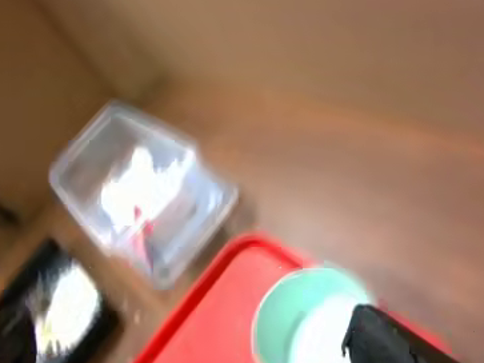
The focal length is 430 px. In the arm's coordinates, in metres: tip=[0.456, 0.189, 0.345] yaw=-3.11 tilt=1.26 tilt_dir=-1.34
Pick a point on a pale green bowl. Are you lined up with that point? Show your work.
Pale green bowl: pixel (310, 328)
Spot straight below the gripper: below the picture
Offset right in the picture: about -0.079 m
Offset up in the picture: about 0.154 m
Picture right, in the arm's axes = (cos(yaw), sin(yaw)) = (cos(-3.11), sin(-3.11)) = (-1.000, -0.032)
Picture up, in the arm's axes = (-sin(yaw), cos(yaw)) = (0.032, -1.000)
Move = offset right * picture right + offset up * picture up = -0.079 * (-1.000, -0.032) + 0.154 * (0.032, -1.000) = (0.084, -0.151) m
Goal = tip + move = (0.456, 0.189) + (0.084, -0.151) = (0.540, 0.038) m
Distance to move = sqrt(0.084^2 + (-0.151)^2) = 0.173 m
Lined up (within 0.02 m)? 0.173 >= 0.02, so no
